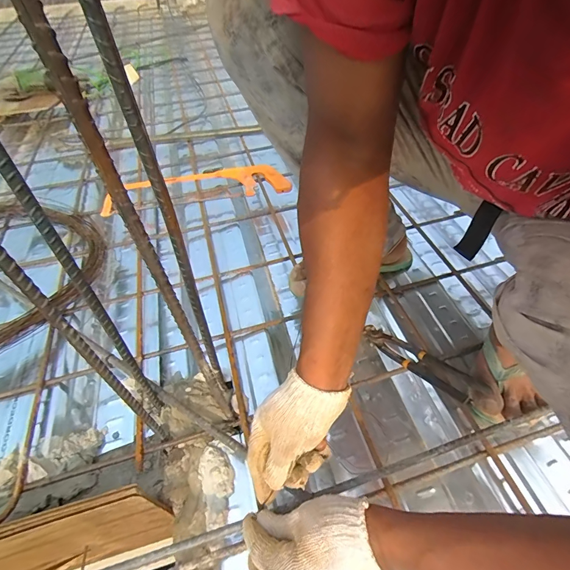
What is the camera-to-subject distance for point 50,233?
1.000ft

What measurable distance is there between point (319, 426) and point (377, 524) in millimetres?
98

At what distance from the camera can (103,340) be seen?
67.5 centimetres

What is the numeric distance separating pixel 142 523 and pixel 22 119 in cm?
148.5

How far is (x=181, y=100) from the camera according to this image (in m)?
1.316

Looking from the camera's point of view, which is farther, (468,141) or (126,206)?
(468,141)

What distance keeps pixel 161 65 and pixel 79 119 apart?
1697 mm

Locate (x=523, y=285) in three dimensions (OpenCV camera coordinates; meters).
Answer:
(0.159, 0.000, 0.225)

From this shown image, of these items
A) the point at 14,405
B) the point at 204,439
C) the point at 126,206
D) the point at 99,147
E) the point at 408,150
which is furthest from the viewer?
the point at 14,405

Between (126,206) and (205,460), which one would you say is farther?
(205,460)

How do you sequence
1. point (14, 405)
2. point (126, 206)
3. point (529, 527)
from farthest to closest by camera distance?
1. point (14, 405)
2. point (529, 527)
3. point (126, 206)

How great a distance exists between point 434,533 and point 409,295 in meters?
0.414

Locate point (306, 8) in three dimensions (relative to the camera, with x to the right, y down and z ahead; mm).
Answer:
(16, -194, 240)

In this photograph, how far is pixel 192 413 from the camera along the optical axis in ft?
1.602

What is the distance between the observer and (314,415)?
0.336 meters

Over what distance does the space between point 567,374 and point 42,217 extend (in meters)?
0.386

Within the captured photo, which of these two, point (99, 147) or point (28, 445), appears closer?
point (99, 147)

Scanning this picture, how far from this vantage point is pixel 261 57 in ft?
1.168

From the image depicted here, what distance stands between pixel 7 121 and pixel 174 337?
1248 mm

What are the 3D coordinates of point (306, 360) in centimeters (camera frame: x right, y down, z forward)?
(2.2, 7.6, 34.6)

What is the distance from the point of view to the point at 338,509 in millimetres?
330

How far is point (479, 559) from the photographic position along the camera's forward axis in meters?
0.252

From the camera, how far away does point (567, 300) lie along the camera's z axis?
185 mm
